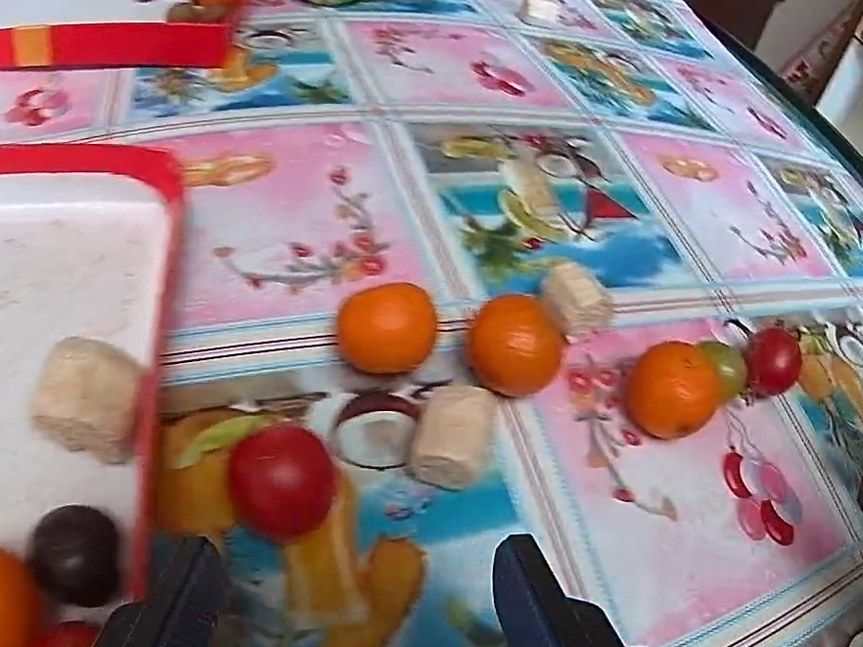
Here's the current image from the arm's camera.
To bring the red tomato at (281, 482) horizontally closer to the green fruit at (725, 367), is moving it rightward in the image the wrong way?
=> no
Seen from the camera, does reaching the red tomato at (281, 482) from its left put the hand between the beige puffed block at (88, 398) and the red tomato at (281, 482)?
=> yes
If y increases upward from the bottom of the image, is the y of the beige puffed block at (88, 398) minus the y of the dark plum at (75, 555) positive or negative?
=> positive
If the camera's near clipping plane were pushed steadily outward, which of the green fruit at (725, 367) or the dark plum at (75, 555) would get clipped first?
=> the dark plum
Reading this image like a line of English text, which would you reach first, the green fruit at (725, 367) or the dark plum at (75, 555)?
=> the dark plum
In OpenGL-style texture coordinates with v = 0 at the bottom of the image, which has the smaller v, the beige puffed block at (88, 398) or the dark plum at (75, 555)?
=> the dark plum
